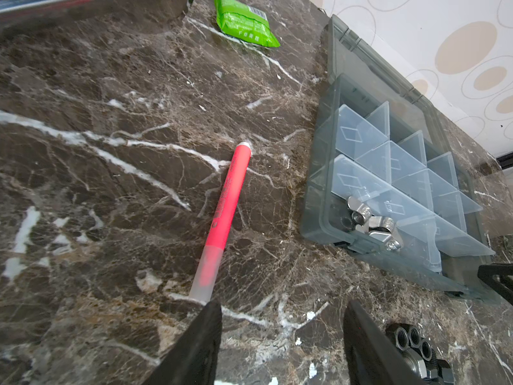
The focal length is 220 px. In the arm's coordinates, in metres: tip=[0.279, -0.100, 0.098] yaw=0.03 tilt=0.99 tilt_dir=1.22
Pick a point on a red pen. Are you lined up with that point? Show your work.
Red pen: at (224, 213)
Spot straight below the gripper: (221, 307)
Gap right in the image ≈ -0.008 m
Gap up in the image ≈ 0.065 m
Image right, in the arm's axes = (cos(yaw), sin(yaw)) = (cos(0.03), sin(0.03)) = (1.000, 0.030)
Image up, in the arm's axes = (-sin(yaw), cos(yaw)) = (-0.030, 1.000)
Move = gap right * image right + gap up * image up = -0.008 * (1.000, 0.030) + 0.065 * (-0.030, 1.000) = (-0.010, 0.065) m
Target = tip + move = (0.279, -0.100) + (-0.010, 0.065) = (0.269, -0.035) m
Distance to move = sqrt((-0.010)^2 + 0.065^2) = 0.066 m
Lined up (within 0.02 m)? 0.066 >= 0.02, so no
